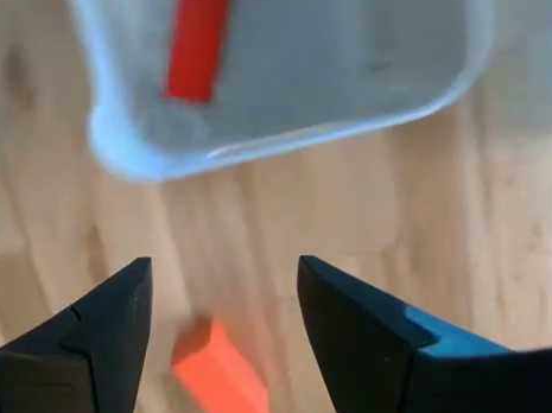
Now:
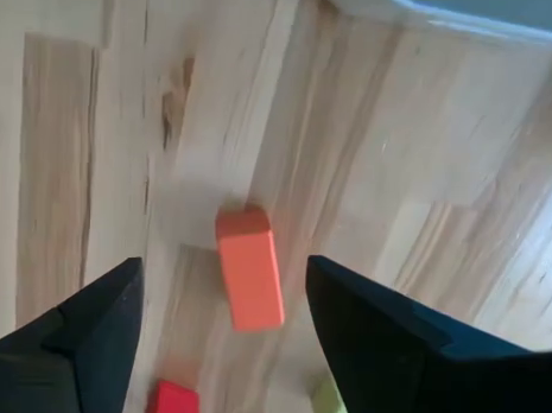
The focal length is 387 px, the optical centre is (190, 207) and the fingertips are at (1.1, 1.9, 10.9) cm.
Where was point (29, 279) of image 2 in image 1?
out of view
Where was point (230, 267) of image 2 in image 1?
[195, 385]
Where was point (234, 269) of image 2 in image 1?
[199, 386]
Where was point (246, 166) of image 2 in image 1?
[178, 290]
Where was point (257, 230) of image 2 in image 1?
[212, 337]
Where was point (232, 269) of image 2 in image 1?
[197, 387]
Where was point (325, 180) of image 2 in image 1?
[250, 273]
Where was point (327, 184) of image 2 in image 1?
[253, 275]
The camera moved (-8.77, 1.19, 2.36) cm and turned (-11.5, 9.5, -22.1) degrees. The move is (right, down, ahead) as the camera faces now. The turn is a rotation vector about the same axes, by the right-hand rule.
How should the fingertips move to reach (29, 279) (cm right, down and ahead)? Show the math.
Match in image 1: out of view, so can't triangulate
Estimated depth ≈ 25.2 cm
Right of the camera ≈ -10.6 cm
Down from the camera ≈ 4.8 cm
Offset = (right, down, depth) - fingertips = (-10.6, 4.8, 25.2) - (1.1, 1.9, 10.9) = (-11.7, 2.9, 14.3) cm
Would the fingertips close on that exact spot? no
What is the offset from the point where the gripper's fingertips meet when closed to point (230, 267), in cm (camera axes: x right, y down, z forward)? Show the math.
Match in image 1: (195, 385)
Lens distortion: small
Corrected for the turn = (195, 385) rotated by (11.5, -9.5, 22.1) degrees = (83, 280)
Parallax in x = 83 - 230 = -147 px
Pixels from centre = 83 - 190 = -107 px
Depth = (focal length · move right - pixels from centre · move ahead) / parallax = (387 · (-8.77) - (-107) · 2.36) / (-147) = (-3393.99 - (-252.52)) / (-147) = -3141.47 / (-147) = 21.4 cm
Right of the camera = (x - centre x) · depth / focal length = (230 - 190) · 21.4 / 387 = 2.2 cm
Down from the camera = (y - centre y) · depth / focal length = (267 - 207) · 21.4 / 387 = 3.3 cm
Offset = (right, down, depth) - fingertips = (2.2, 3.3, 21.4) - (1.1, 1.9, 10.9) = (1.1, 1.4, 10.5) cm
Would the fingertips close on that exact spot? no
